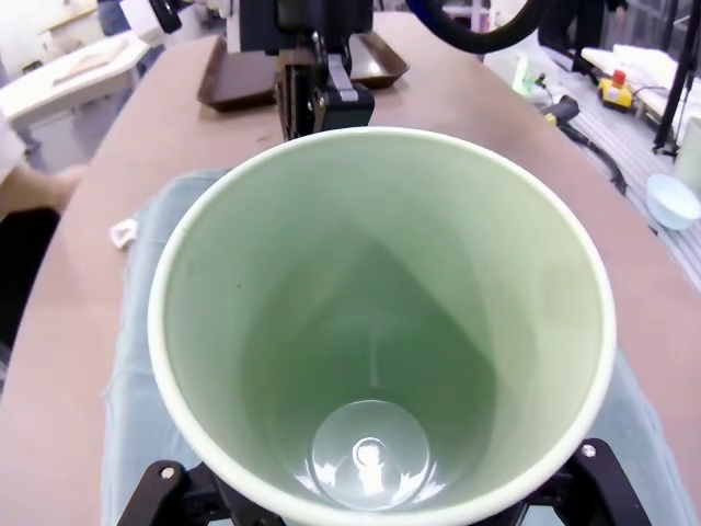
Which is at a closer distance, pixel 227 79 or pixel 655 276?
pixel 655 276

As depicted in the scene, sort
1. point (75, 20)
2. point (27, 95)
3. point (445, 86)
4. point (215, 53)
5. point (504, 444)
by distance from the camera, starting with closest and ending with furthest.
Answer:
point (504, 444)
point (445, 86)
point (215, 53)
point (27, 95)
point (75, 20)

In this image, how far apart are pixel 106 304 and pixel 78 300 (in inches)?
1.36

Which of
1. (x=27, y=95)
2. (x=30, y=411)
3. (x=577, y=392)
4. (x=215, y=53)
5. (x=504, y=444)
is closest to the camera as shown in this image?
(x=577, y=392)

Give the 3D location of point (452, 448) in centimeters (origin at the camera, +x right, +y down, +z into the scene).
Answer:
(4.1, 7.2, 14.6)

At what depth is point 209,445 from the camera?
0.060 m

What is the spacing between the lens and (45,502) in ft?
0.556

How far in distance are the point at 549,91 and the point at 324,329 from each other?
35.22 inches

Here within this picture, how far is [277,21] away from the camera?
0.192 m

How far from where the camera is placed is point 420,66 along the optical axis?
0.562 m

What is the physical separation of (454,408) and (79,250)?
356 mm

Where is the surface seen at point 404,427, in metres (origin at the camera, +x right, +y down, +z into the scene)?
(0.025, 0.072, 0.171)

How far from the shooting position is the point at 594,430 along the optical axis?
0.185 meters

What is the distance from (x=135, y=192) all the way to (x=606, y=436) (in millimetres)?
458

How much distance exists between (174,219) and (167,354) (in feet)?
0.876

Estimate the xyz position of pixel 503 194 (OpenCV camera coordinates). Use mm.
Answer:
(42, -20, 102)

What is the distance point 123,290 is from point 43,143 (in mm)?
3323

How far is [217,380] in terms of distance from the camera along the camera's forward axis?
0.316 ft

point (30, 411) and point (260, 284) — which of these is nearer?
point (260, 284)

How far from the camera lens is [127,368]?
0.219m

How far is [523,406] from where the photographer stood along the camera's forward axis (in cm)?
10.1

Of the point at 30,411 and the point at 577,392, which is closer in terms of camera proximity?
the point at 577,392

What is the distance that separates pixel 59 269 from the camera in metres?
0.306
